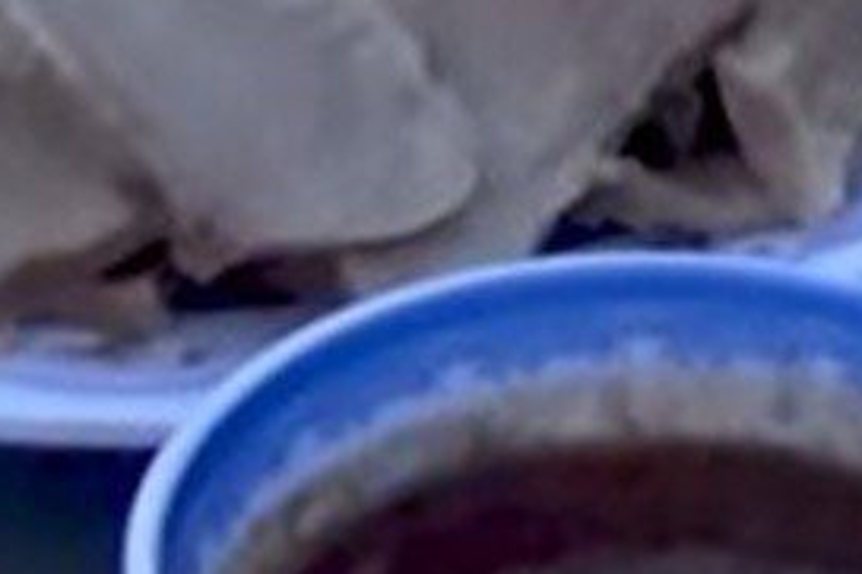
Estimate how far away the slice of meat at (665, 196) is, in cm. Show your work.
Edges: (581, 212), (773, 212)
True size ≈ 2.1 cm
Size in the image = 773 − 581 = 192 px
Focal length ≈ 11500 px
Distance = focal length × true size ÷ size in the image = 11500 × 2.1 ÷ 192 = 125.8 cm
